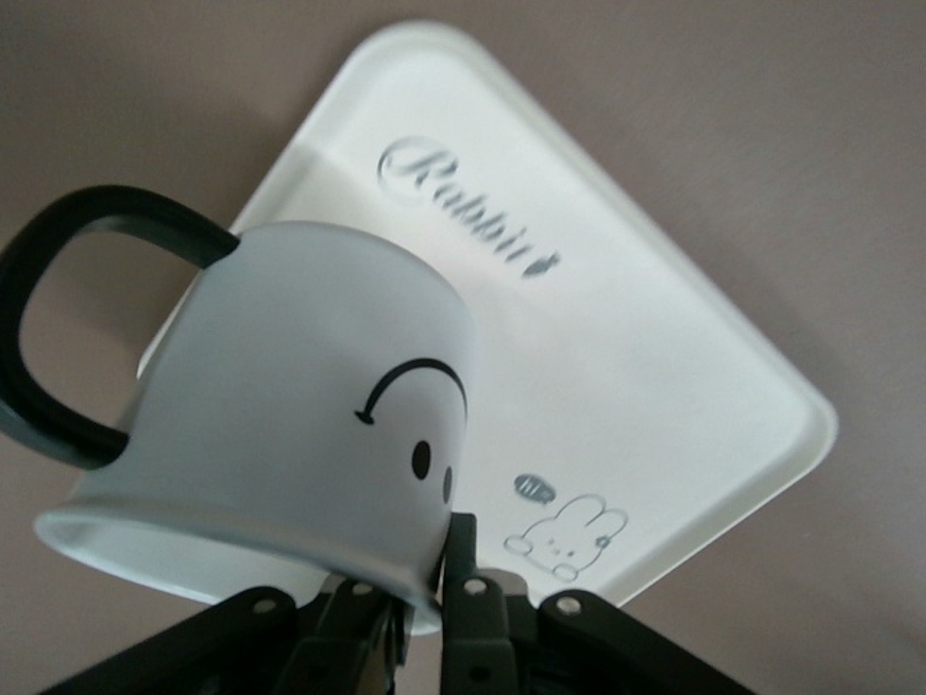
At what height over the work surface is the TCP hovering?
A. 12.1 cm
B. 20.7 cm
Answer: A
